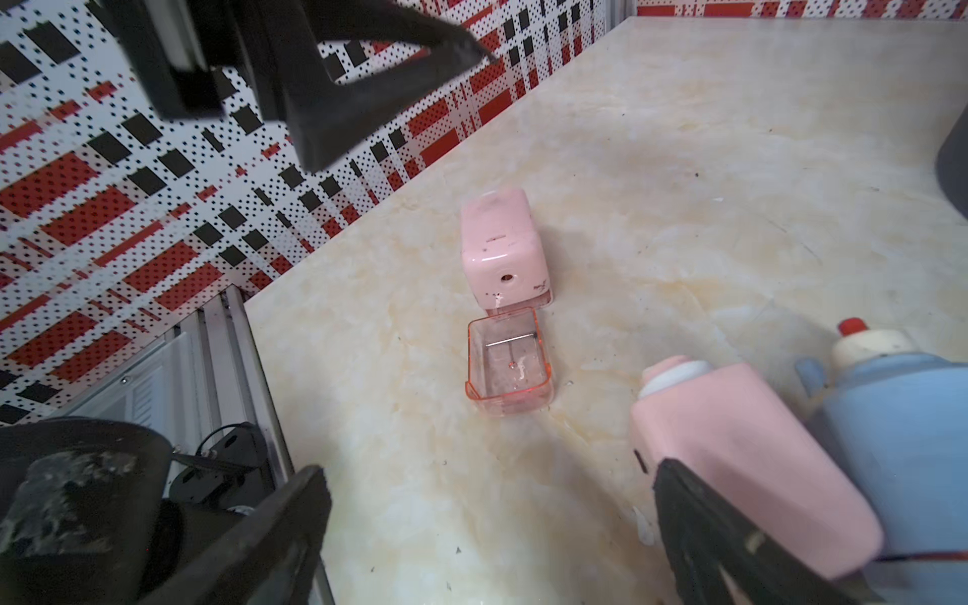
**How far off are the gripper fingertips from the pink pencil sharpener seen at 506,251 (m)?**
The distance from the fingertips to the pink pencil sharpener seen at 506,251 is 0.146 m.

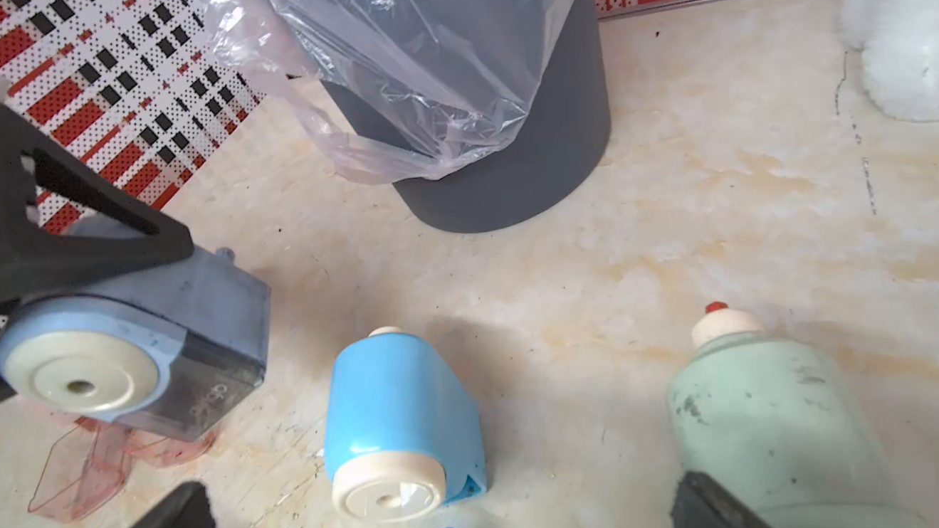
**How far off are the gripper fingertips from the grey sharpener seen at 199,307 (m)?**
The distance from the fingertips to the grey sharpener is 0.148 m.

